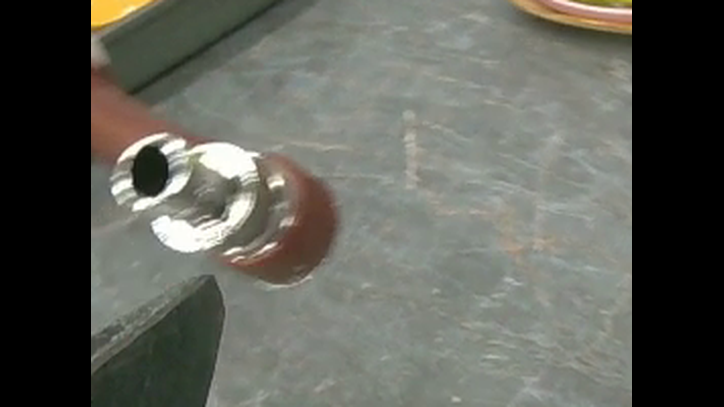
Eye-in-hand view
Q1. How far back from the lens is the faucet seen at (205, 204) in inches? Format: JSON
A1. {"value_in": 6.8}

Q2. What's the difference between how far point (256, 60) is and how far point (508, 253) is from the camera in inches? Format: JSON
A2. {"value_in": 6.8}

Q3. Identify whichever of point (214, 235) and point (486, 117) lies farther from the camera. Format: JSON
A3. {"value": "point (486, 117)"}

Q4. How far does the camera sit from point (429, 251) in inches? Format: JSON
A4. {"value_in": 17.0}

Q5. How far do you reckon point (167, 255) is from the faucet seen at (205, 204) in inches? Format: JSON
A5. {"value_in": 12.8}

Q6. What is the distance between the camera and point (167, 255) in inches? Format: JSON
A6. {"value_in": 19.1}

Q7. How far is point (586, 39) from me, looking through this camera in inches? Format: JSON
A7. {"value_in": 19.9}

